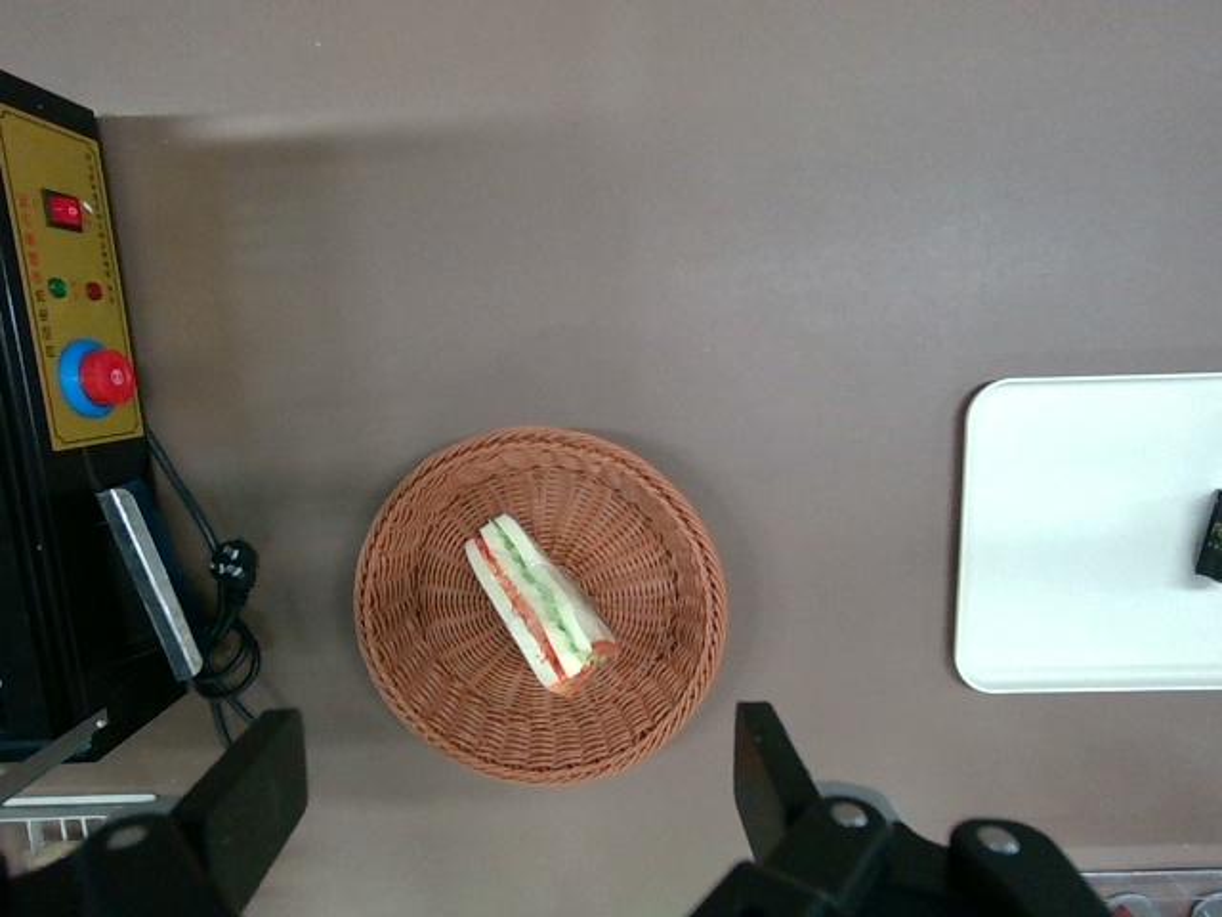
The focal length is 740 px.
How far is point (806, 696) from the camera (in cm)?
64.6
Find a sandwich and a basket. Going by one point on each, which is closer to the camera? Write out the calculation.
Sandwich: pixel (554, 625), depth ≈ 53.2 cm
Basket: pixel (443, 660), depth ≈ 63.9 cm
Compare the depths: 53.2 < 63.9
Closer to the camera: sandwich
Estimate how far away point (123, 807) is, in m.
0.676
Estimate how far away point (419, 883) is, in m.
0.690
